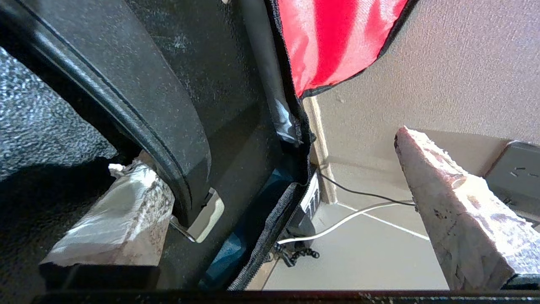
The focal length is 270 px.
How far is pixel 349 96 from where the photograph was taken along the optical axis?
37.3 cm

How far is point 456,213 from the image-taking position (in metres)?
0.078

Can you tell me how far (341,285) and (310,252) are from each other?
0.099m

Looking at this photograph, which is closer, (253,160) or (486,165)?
(253,160)

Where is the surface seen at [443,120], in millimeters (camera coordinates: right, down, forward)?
(204, -40, 324)

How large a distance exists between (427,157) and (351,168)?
463 mm

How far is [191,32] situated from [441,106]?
0.292 meters

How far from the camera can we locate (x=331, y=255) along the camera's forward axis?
65.2 cm

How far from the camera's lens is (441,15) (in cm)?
23.0

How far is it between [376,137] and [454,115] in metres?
0.120

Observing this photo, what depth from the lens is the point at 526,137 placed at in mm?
286

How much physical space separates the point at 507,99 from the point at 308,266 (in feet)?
1.735

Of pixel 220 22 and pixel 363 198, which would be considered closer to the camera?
pixel 220 22

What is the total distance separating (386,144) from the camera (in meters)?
0.420

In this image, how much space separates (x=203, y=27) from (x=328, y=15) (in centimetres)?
12.2

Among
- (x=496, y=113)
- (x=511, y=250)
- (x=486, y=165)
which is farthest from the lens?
(x=486, y=165)

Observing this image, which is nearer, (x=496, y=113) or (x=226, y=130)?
(x=226, y=130)

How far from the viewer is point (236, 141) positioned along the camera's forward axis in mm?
172

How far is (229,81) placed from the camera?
0.157 metres

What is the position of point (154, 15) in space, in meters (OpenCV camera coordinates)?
(-0.053, -0.061, 0.120)

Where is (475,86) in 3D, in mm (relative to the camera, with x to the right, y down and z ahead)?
(201, -67, 268)

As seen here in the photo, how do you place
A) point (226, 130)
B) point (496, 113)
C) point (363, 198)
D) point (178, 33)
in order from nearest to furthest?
point (178, 33)
point (226, 130)
point (496, 113)
point (363, 198)

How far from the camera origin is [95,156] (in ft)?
0.360
